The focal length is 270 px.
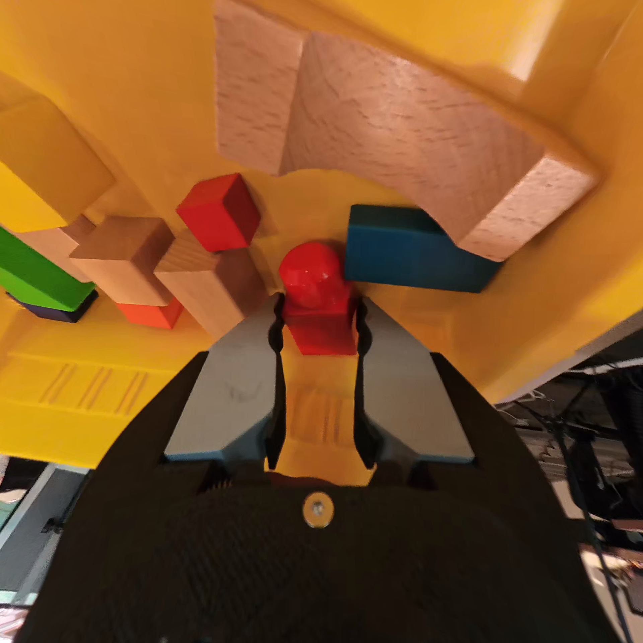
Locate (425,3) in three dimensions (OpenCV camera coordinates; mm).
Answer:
(25, -76, 65)

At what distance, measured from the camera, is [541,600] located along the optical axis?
40mm

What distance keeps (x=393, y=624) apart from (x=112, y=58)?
0.485 feet

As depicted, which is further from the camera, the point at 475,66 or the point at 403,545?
the point at 475,66

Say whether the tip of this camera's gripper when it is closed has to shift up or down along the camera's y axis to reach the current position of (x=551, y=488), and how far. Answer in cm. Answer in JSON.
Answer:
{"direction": "down", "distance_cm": 4.9}

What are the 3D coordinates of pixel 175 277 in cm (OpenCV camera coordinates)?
(-6.2, -1.9, 11.4)

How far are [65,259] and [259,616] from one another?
17.2 cm

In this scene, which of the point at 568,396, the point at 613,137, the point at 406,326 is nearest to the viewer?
the point at 613,137

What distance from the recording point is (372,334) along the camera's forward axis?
10.2 centimetres

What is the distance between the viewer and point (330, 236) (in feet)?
0.401

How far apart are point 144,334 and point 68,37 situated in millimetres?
134

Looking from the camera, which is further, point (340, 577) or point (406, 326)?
point (406, 326)

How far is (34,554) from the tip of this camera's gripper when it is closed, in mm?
1123

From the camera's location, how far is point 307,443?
13.7 centimetres

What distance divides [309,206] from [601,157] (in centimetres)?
8.8

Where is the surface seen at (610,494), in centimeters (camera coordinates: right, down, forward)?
(179.8, 107.6, 168.1)

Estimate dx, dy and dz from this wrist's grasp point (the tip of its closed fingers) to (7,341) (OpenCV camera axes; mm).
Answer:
(-191, 26, 11)

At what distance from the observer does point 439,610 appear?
0.039 metres

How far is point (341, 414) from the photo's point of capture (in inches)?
5.69

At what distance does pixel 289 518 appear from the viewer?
0.049 metres

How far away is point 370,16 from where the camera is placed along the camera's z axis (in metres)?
0.068

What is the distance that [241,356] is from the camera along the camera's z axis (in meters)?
0.092

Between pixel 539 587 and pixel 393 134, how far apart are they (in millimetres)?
101

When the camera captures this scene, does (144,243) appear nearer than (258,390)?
No

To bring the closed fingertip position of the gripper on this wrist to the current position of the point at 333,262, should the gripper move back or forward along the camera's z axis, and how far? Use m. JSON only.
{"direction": "back", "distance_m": 0.037}

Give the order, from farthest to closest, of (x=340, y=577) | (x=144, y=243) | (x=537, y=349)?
(x=144, y=243) → (x=537, y=349) → (x=340, y=577)

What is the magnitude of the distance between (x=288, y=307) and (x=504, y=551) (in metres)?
0.103
